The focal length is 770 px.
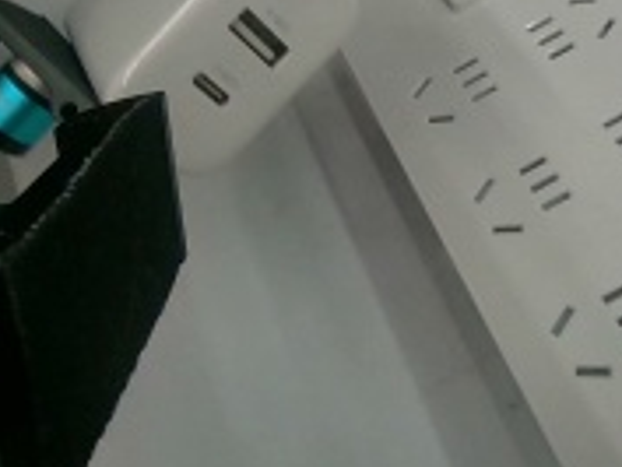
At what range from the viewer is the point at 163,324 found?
0.257 meters

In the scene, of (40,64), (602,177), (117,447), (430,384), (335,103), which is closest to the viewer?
(40,64)

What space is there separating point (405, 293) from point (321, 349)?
0.098ft

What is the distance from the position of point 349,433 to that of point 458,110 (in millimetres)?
95

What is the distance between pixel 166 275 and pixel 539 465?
122mm

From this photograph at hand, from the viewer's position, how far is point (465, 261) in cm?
19.0

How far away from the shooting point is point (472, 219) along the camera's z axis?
195mm

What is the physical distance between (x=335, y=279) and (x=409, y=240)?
0.085ft

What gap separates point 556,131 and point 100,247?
0.464ft

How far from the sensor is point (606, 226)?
0.584 feet

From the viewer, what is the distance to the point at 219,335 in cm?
24.7

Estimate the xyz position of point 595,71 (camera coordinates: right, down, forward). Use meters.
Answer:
(0.078, -0.044, 0.200)

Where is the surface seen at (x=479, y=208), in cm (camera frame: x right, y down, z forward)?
(4.4, -0.6, 19.5)

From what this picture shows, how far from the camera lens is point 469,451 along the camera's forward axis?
0.647 ft

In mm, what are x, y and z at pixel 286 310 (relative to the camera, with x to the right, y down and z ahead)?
(-7, 23, 241)

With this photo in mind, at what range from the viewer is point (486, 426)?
7.79 inches

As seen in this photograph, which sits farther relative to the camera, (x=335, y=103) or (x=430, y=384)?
(x=335, y=103)

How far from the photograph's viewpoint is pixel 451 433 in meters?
0.201

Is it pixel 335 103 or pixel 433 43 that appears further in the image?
pixel 335 103

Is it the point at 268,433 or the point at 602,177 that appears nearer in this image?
the point at 602,177

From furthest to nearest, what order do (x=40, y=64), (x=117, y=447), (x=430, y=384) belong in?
(x=117, y=447)
(x=430, y=384)
(x=40, y=64)

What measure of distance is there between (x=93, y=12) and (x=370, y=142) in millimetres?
121

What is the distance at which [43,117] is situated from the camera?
159 millimetres
